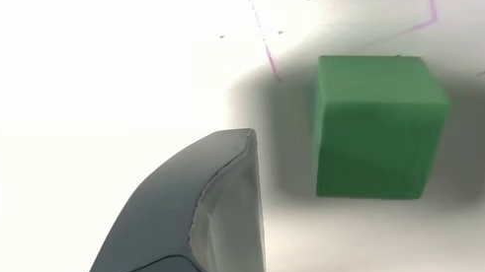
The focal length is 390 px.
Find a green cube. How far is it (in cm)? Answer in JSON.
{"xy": [383, 107], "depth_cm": 12.0}
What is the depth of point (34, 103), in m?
0.18
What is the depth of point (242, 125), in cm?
17.6
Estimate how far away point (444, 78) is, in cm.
15.3
